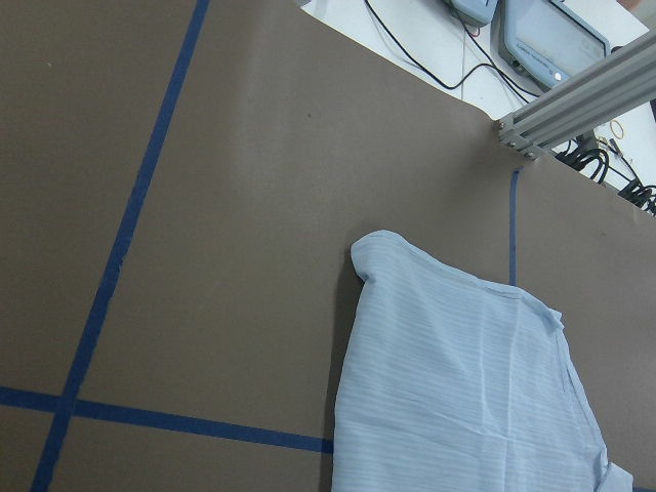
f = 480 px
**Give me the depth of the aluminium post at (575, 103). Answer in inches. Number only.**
19.9

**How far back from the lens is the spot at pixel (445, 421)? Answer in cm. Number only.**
43.2

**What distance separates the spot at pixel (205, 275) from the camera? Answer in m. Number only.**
0.358

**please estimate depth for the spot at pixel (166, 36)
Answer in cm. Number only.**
39.6

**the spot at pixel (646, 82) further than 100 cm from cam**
no

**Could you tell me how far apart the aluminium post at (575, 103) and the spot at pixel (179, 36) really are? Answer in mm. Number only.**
402

